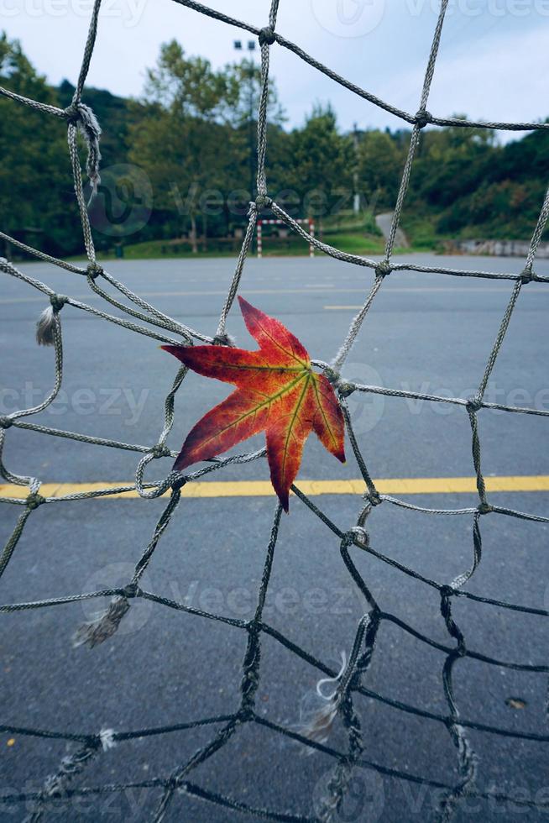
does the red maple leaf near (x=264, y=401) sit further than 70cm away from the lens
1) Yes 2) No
2) No
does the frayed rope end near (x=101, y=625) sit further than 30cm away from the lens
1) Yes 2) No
1) Yes
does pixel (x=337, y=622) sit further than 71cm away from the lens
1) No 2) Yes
1) No
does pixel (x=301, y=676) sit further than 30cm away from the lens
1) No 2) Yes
2) Yes
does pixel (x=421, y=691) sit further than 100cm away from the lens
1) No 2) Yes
1) No
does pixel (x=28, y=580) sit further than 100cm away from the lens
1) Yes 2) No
2) No
